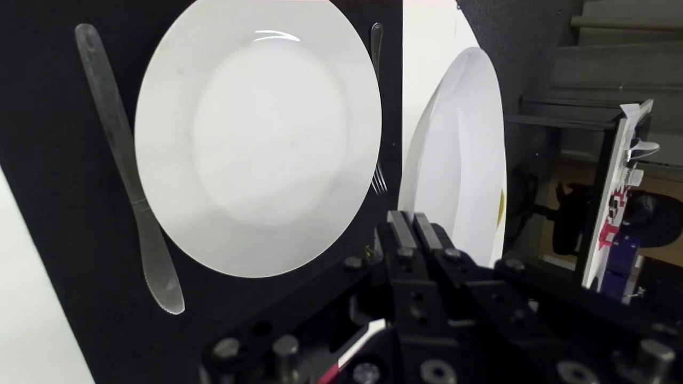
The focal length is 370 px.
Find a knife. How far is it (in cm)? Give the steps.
Location: (157, 263)
Endpoints: (81, 24), (172, 314)
Apparent size = sqrt((172 - 81)^2 + (314 - 24)^2) = 304 px
Physical size ≈ 21.4 cm
Distance = focal length * physical size / apparent size = 370 * 21.4 / 304 = 26.0 cm
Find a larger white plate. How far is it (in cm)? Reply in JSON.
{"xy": [259, 113], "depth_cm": 30.4}
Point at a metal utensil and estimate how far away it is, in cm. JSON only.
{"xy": [378, 30], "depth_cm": 38.5}
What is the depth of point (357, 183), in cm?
39.1
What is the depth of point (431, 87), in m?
0.483
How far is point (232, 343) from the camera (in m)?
0.084
